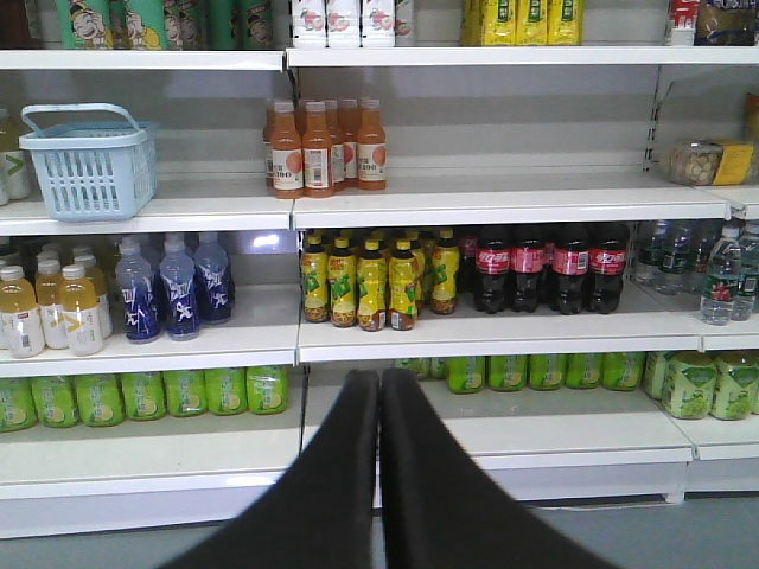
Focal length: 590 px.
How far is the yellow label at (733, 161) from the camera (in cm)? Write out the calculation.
Actual span ≈ 9.5 cm
Edge pixels: (732, 184), (734, 142)
Apparent span = sqrt((734 - 732)^2 + (184 - 142)^2) = 42 px
Distance from the camera = focal length * actual span / apparent span = 590 * 9.5 / 42 = 133.5 cm
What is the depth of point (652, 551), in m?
1.277
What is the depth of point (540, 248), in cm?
136.2
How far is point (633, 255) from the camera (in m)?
1.589
